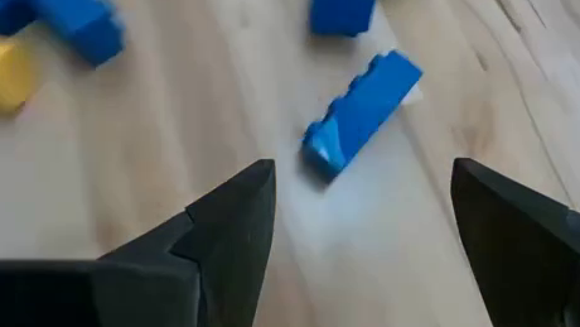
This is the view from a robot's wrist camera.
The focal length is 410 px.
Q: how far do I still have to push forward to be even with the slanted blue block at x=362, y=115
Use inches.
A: 3.0 inches
